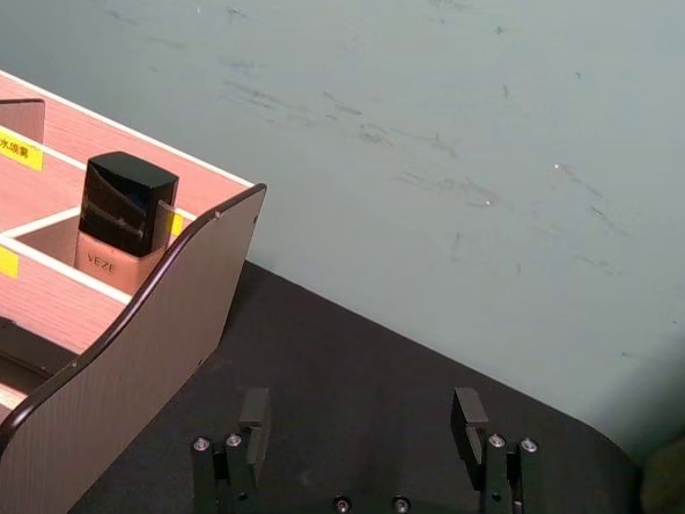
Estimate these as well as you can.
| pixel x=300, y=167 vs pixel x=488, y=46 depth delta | 3.0 inches. |
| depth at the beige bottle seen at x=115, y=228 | 8.9 inches. |
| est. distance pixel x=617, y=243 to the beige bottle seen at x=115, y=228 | 15.6 inches. |
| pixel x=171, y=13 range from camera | 16.8 inches. |
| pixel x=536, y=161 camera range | 15.4 inches. |
